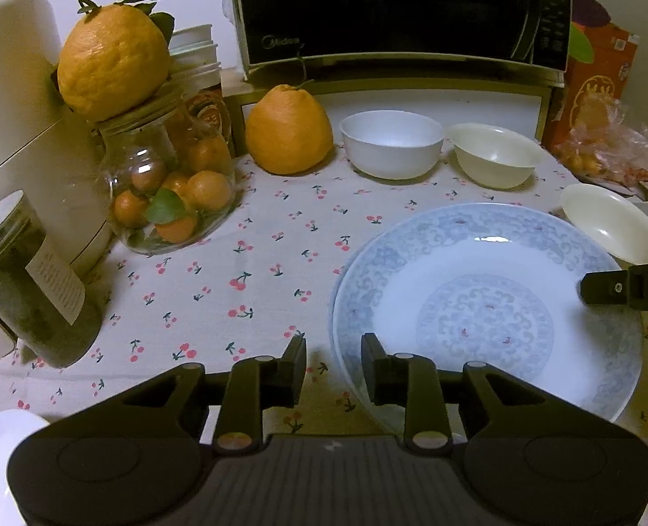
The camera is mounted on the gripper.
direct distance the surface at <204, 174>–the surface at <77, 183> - 12 cm
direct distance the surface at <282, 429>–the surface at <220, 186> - 21 cm
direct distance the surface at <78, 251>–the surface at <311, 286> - 21 cm
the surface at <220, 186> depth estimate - 29 cm
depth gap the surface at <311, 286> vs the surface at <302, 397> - 6 cm
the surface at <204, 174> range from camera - 28 cm
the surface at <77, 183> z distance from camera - 22 cm
